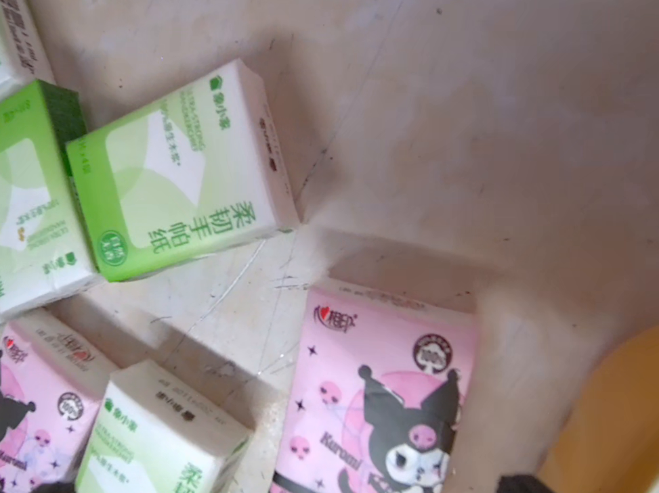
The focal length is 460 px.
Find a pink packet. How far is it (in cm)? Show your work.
Position in the image: (387, 352)
Endpoints: (290, 402), (452, 442)
Size in pixels = sqrt((452 - 290)^2 + (442 - 402)^2) = 167 px
True size: about 5.0 cm
Depth = focal length * true size / size in pixels = 460 * 5.0 / 167 = 13.8 cm
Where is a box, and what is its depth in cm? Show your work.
Position in the image: (179, 174)
Endpoints: (157, 101), (205, 254)
Size in pixels = sqrt((205 - 157)^2 + (254 - 101)^2) = 160 px
True size: about 5.1 cm
Depth = focal length * true size / size in pixels = 460 * 5.1 / 160 = 14.7 cm
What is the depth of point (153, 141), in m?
0.155
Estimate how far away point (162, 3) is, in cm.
18.2
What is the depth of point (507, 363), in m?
0.152
